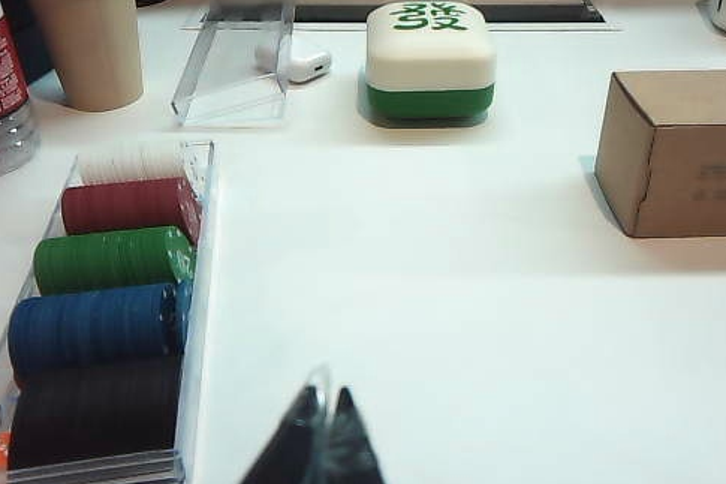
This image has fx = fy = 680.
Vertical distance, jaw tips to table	6 inches
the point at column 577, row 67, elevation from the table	0 inches
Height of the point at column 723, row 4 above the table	1 inch
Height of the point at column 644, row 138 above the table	2 inches
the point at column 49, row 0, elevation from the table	3 inches
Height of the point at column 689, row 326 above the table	0 inches
